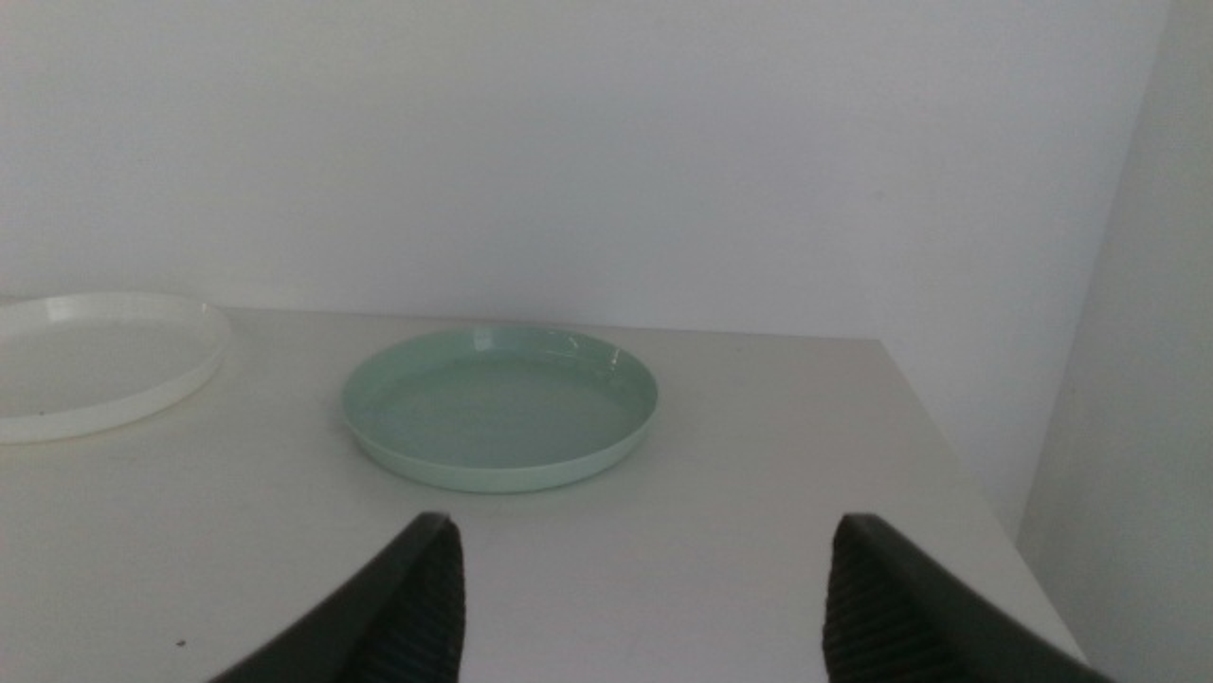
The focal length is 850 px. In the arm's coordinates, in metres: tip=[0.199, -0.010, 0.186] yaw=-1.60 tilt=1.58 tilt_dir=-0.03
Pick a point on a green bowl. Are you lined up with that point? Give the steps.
Green bowl: pixel (503, 406)
Where the gripper would land, going straight down: below the image
Gap right in the image: about -0.070 m
Gap up in the image: about 0.386 m
Image right, in the arm's axes = (cos(yaw), sin(yaw)) = (cos(-1.60), sin(-1.60)) = (-0.029, -1.000)
Image up, in the arm's axes = (-sin(yaw), cos(yaw)) = (1.000, -0.029)
Move = gap right * image right + gap up * image up = -0.070 * (-0.029, -1.000) + 0.386 * (1.000, -0.029) = (0.388, 0.059) m
Goal = tip + move = (0.199, -0.010) + (0.388, 0.059) = (0.587, 0.049) m
Distance to move = sqrt(0.388^2 + 0.059^2) = 0.392 m
Lined up (within 0.02 m)? 0.392 >= 0.02, so no
